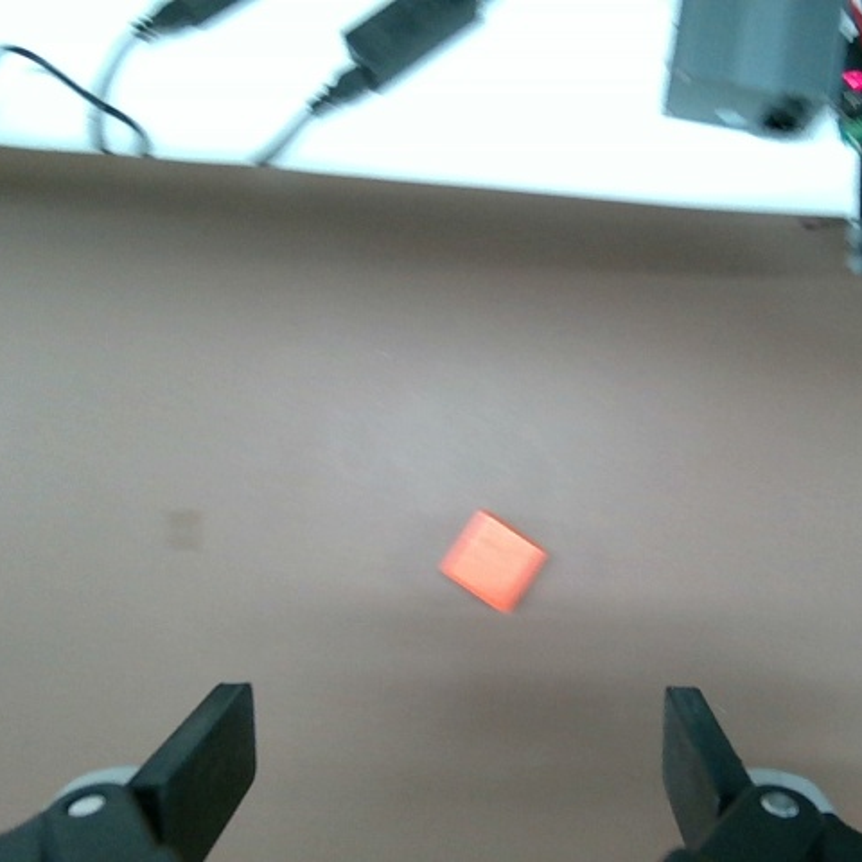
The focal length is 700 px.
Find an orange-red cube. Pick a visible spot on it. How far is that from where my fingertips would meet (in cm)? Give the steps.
Where the fingertips would meet: pixel (461, 701), depth ≈ 16.4 cm
Orange-red cube: pixel (489, 561), depth ≈ 46.4 cm
Forward = object depth − fingertip depth = 46.4 − 16.4 = 30.0 cm
Right of the fingertips ≈ 0.0 cm
Down from the fingertips ≈ 1.9 cm
Distance = √(forward² + right² + down²) = √(30.0² + 0.0² + 1.9²) = 30.1 cm
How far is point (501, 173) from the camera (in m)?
0.541
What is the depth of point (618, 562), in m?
0.514
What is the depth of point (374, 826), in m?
0.492
